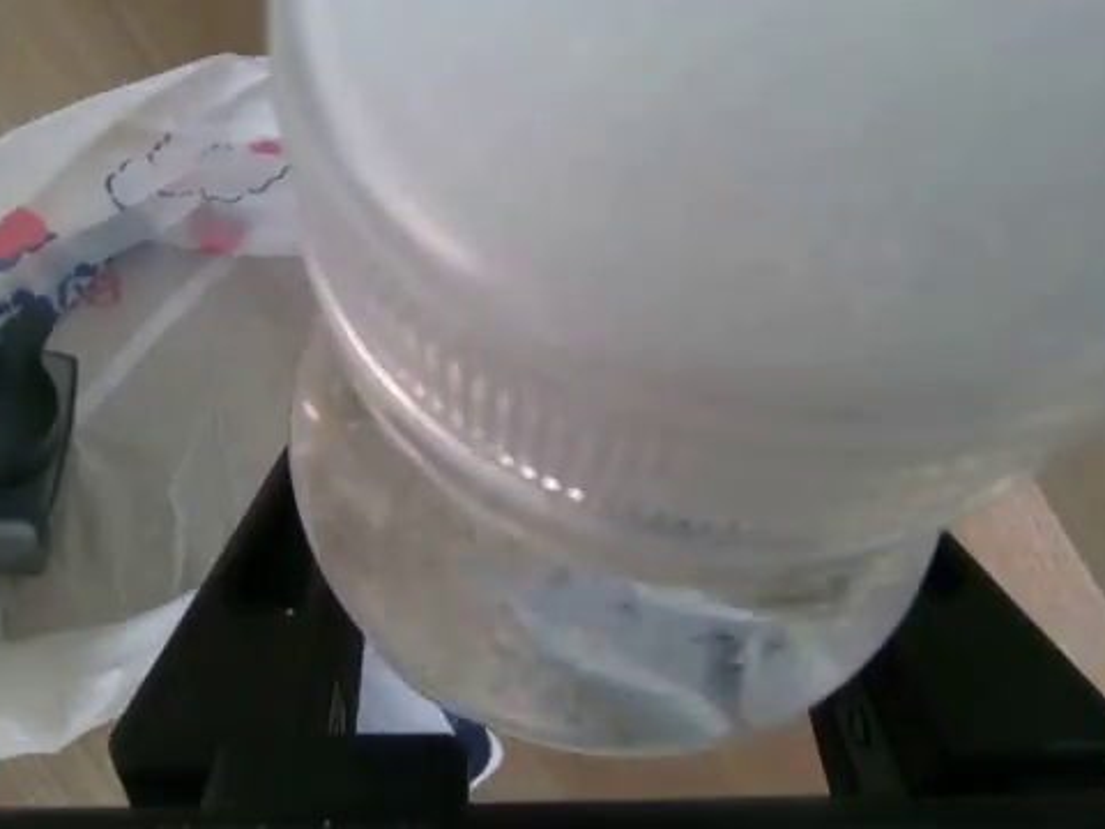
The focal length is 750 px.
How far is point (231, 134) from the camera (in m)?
0.32
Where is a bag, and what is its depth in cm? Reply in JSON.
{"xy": [113, 215], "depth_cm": 32.7}
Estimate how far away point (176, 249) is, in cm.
37.1
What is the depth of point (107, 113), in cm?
28.4
